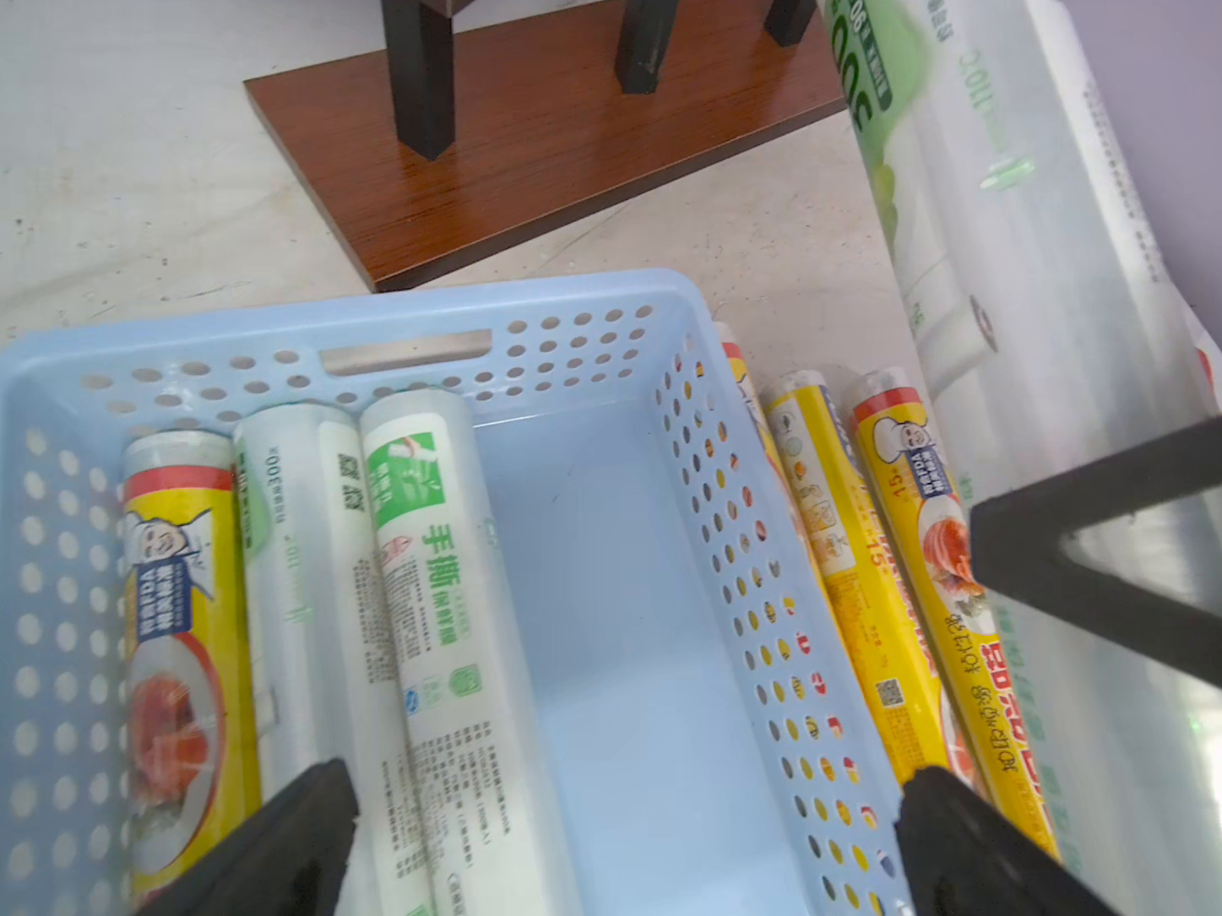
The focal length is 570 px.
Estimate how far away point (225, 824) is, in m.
0.186
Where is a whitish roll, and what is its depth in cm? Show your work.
Pixel: (498, 851)
Opposite edges: (405, 705), (529, 684)
Size in pixels = √((529 − 405)² + (705 − 684)²) = 126 px
Actual size ≈ 4.5 cm
Distance from the camera = focal length × actual size ÷ size in pixels = 570 × 4.5 ÷ 126 = 20.4 cm
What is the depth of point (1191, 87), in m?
0.520
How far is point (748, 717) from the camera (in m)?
0.273
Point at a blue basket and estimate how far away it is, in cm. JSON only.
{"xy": [729, 833], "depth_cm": 25.4}
